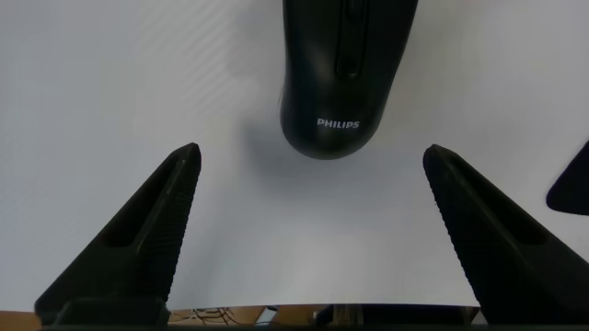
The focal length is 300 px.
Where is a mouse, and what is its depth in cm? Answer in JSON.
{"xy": [346, 35], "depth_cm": 12.5}
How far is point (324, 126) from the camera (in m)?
0.146
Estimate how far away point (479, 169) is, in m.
0.199
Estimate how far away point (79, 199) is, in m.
0.208
